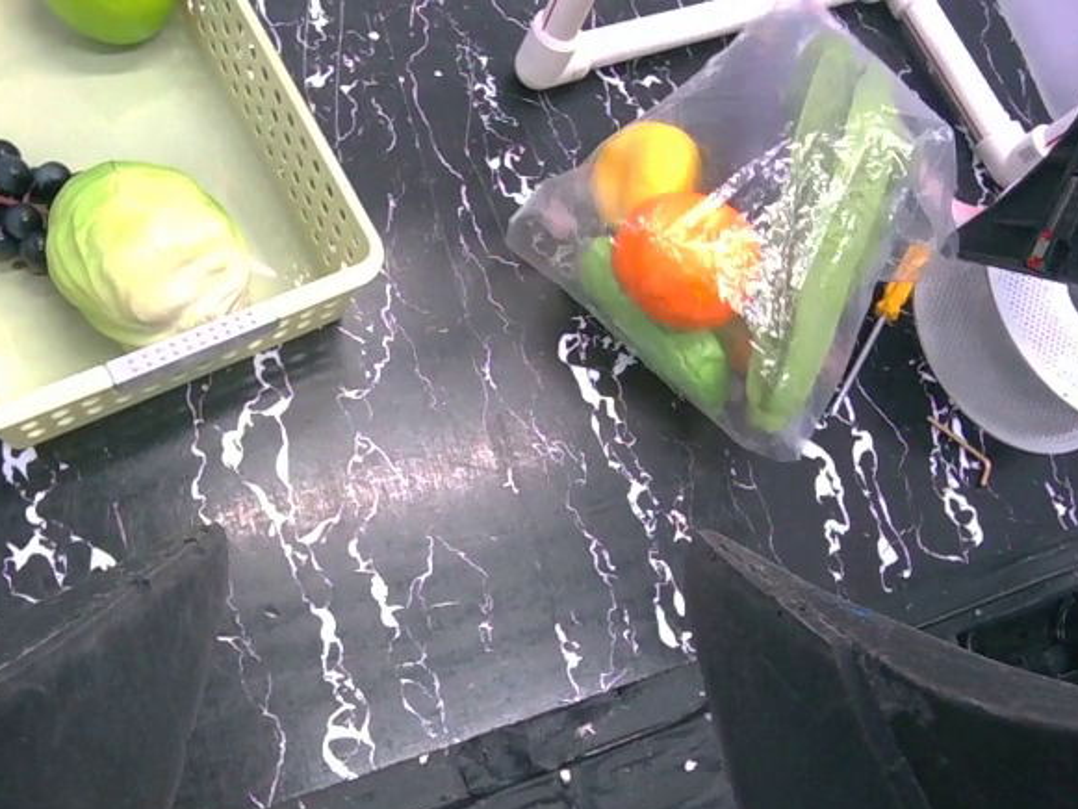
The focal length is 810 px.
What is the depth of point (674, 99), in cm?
51.8
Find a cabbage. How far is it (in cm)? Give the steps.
Location: (147, 251)
Opposite edges: (54, 283), (226, 214)
Size in pixels = sqrt((226 - 54)^2 + (283 - 214)^2) = 185 px
Actual size ≈ 8.4 cm
Distance = focal length * actual size / size in pixels = 810 * 8.4 / 185 = 36.8 cm
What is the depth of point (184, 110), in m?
0.478
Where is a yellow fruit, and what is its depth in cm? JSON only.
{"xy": [644, 167], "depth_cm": 45.8}
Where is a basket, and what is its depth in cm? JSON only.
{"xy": [186, 102], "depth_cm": 47.9}
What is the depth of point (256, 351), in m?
0.447
